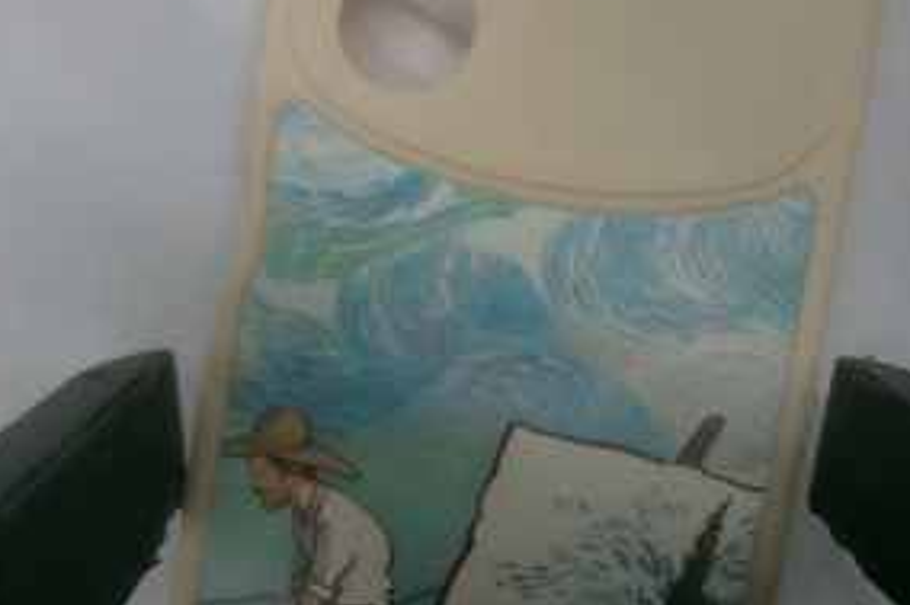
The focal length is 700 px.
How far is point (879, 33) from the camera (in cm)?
10.6
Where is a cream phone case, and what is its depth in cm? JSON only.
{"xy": [514, 353], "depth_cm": 8.2}
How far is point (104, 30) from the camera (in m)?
0.112
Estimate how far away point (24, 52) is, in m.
0.113
